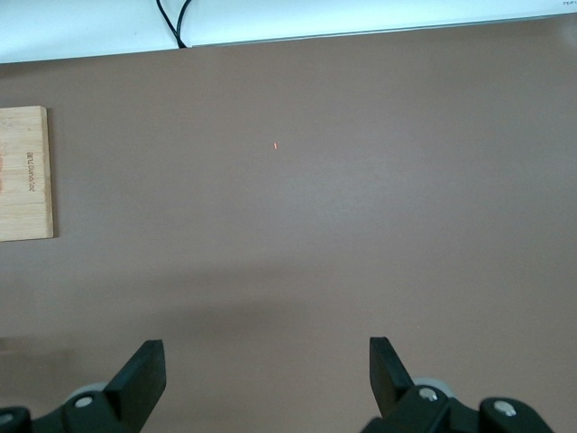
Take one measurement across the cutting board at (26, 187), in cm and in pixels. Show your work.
Physical span ≈ 23.7 cm
Edge pixels: (26, 107), (26, 238)
Apparent span = 238 − 107 = 131 px
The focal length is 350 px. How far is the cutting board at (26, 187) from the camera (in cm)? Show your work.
Depth = focal length × physical span / apparent span = 350 × 23.7 / 131 = 63.3 cm
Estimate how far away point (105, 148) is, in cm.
63.6
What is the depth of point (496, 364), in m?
0.618
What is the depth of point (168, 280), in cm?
62.8
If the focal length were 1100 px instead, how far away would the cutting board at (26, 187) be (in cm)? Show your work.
Depth = focal length × physical span / apparent span = 1100 × 23.7 / 131 = 199.0 cm
